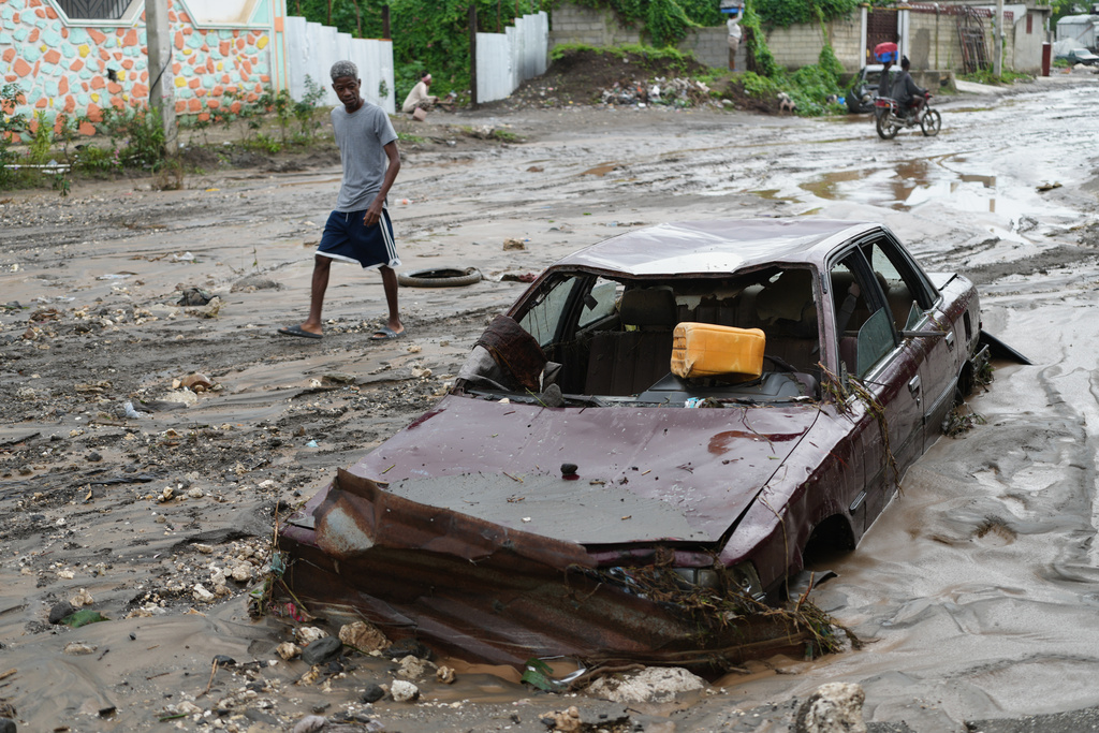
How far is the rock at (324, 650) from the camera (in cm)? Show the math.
Opposite edges: (301, 658), (342, 643)
True span ~ 12.1 cm
Span in the image = sqrt((342 - 301)**2 + (658 - 643)**2) = 44 px
Focal length ~ 1530 px
Depth = focal length * true span / span in the image = 1530 * 12.1 / 44 = 420.8 cm
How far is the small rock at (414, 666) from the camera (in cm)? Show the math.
Opposite edges: (398, 663), (431, 663)
True span ~ 9.0 cm
Span in the image = 431 - 398 = 33 px
Depth = focal length * true span / span in the image = 1530 * 9.0 / 33 = 417.3 cm
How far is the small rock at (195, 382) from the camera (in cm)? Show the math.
Opposite edges: (184, 376), (209, 388)
True span ~ 14.7 cm
Span in the image = sqrt((209 - 184)**2 + (388 - 376)**2) = 28 px
Depth = focal length * true span / span in the image = 1530 * 14.7 / 28 = 803.2 cm
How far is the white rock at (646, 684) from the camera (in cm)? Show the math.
Opposite edges: (589, 685), (708, 685)
True span ~ 31.3 cm
Span in the image = 708 - 589 = 119 px
Depth = focal length * true span / span in the image = 1530 * 31.3 / 119 = 402.4 cm
